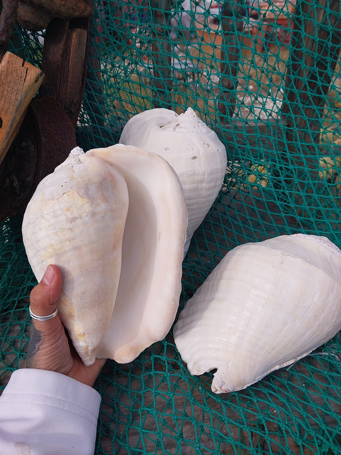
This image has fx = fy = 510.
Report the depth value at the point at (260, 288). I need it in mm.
Depth: 444 mm.
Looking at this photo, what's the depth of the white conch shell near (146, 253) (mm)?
Maybe 450 mm.
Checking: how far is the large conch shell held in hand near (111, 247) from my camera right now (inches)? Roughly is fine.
Around 16 in.
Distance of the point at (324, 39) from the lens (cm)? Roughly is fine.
Somewhere near 56 cm.
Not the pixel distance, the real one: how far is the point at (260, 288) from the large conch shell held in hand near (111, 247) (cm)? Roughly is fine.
14 cm or so.
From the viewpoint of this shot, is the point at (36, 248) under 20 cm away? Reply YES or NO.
NO.
